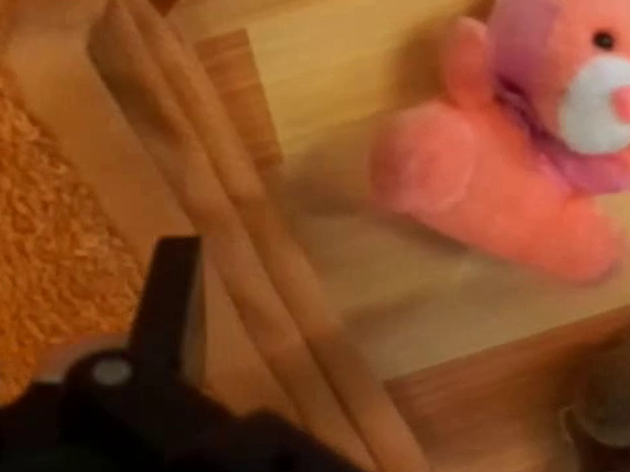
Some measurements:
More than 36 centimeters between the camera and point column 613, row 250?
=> Nope.
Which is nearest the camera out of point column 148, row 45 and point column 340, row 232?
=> Looks like point column 148, row 45.
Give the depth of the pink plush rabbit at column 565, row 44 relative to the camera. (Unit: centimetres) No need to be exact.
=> The pink plush rabbit at column 565, row 44 sits about 19 centimeters away.
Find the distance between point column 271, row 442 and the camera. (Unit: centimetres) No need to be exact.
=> Around 9 centimeters.
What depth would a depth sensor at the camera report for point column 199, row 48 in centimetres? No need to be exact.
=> Approximately 19 centimeters.
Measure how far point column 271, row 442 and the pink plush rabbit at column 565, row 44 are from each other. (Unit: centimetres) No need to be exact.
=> Looks like 12 centimeters.
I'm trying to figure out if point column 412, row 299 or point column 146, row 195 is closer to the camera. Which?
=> Point column 146, row 195 is closest.
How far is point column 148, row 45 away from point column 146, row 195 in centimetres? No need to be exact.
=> 3 centimeters or so.
